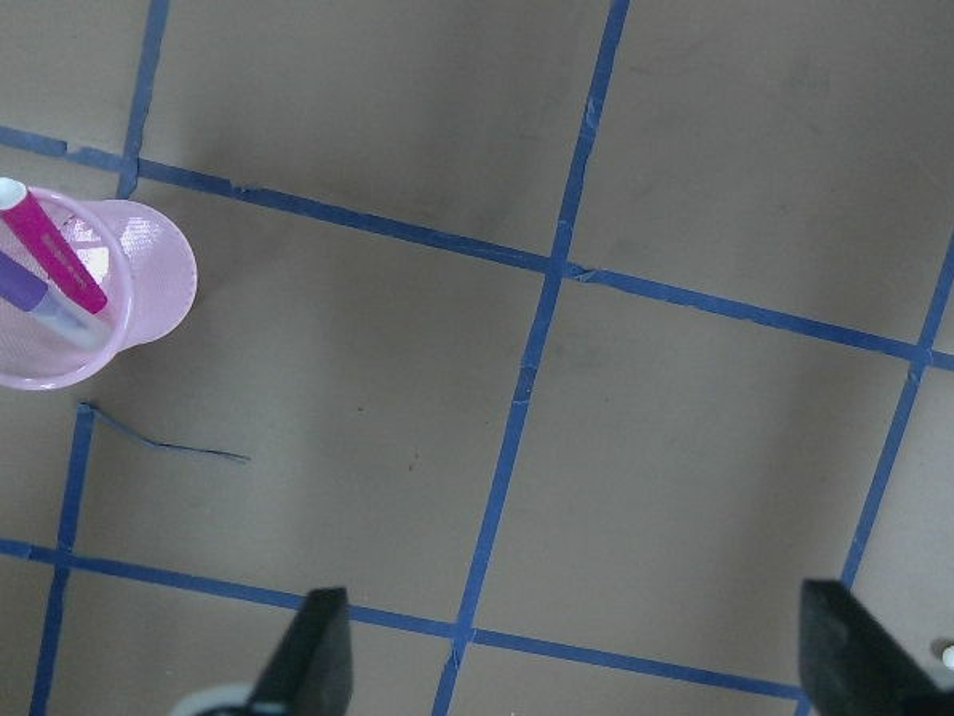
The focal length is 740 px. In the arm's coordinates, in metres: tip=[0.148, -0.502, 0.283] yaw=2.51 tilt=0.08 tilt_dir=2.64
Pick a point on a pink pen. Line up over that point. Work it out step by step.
Pink pen: at (23, 213)
Going straight down, the gripper lands at: (499, 381)
Error right in the picture ≈ -0.202 m
Error up in the picture ≈ 0.098 m
Picture right, in the arm's axes = (cos(yaw), sin(yaw)) = (cos(2.51), sin(2.51)) = (-0.807, 0.590)
Picture up, in the arm's axes = (-sin(yaw), cos(yaw)) = (-0.590, -0.807)
Move = error right × picture right + error up × picture up = -0.202 × (-0.807, 0.590) + 0.098 × (-0.590, -0.807) = (0.105, -0.198) m
New position = tip + move = (0.148, -0.502) + (0.105, -0.198) = (0.253, -0.700) m
Length of the move = √(0.105² + (-0.198)²) = 0.224 m
Lined up to begin with (within 0.02 m)? 0.224 ≥ 0.02, so no
